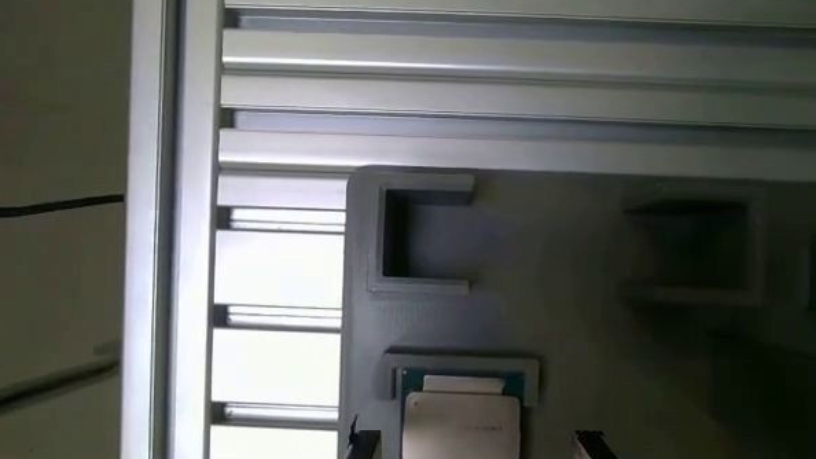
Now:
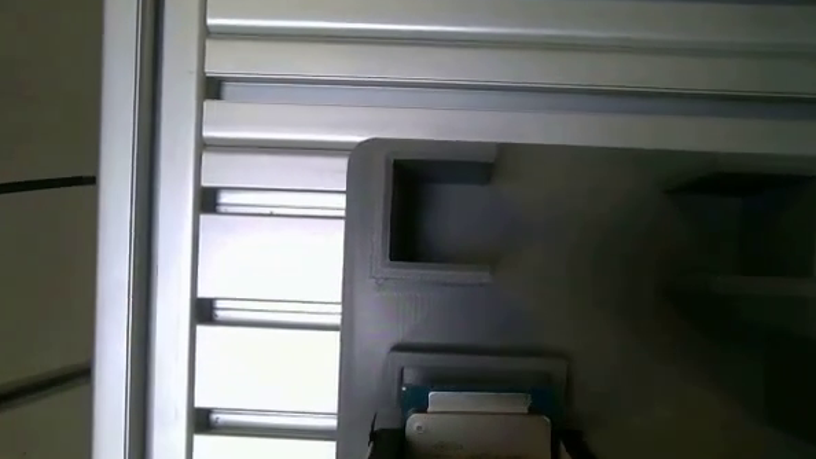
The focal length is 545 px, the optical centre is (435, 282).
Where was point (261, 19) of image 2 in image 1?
[270, 57]
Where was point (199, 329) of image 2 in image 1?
[216, 332]
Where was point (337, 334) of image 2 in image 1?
[338, 337]
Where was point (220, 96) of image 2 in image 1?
[234, 125]
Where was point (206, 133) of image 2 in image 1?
[222, 158]
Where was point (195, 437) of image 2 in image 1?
[212, 428]
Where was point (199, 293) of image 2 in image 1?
[215, 300]
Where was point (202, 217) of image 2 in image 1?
[218, 233]
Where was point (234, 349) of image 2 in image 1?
[246, 350]
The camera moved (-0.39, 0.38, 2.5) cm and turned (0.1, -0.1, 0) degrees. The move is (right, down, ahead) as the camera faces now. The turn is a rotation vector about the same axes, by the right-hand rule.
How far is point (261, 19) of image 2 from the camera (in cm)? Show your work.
Match in image 1: (270, 57)
Lens distortion: small
Corrected for the turn = (270, 57) rotated by (-0.1, 0.1, 0) degrees = (271, 58)
Disparity in y = 58 - 19 = 39 px
Pixels from centre = 58 - 282 = -224 px
Depth = (focal length * move down - pixels from centre * move ahead) / disparity = (545 * 0.38 - (-224) * 2.5) / 39 = (207.1 - (-560)) / 39 = 767.1 / 39 = 19.7 cm
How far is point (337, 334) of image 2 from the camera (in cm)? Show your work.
Match in image 1: (338, 337)
Lens distortion: small
Corrected for the turn = (338, 337) rotated by (-0.1, 0.1, 0) degrees = (339, 338)
Disparity in y = 338 - 334 = 4 px, too small to triangulate
Depth ~ 19.3 cm
